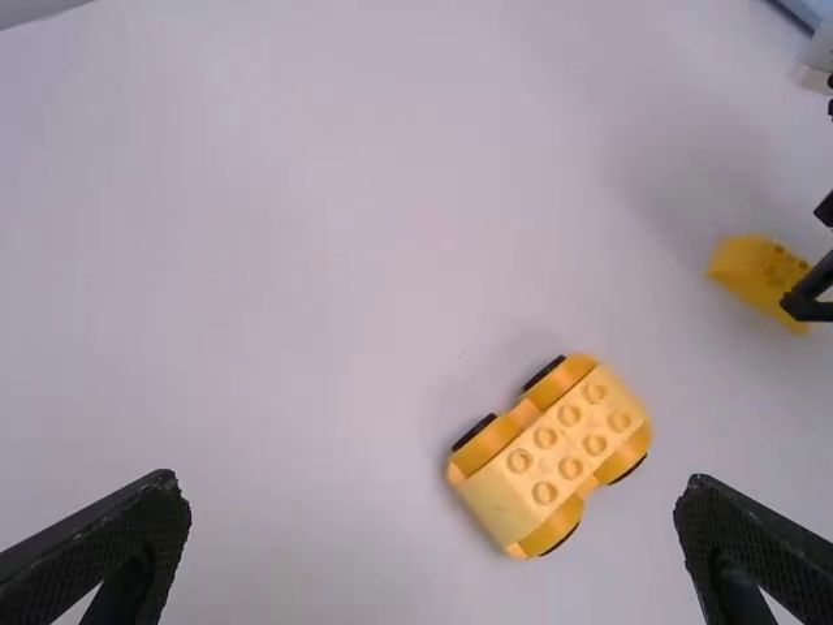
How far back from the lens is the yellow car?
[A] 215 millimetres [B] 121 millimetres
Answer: [A]
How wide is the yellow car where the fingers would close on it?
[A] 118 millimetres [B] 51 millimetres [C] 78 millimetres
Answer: [B]
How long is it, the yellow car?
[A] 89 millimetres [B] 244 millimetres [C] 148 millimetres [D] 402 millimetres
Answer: [A]
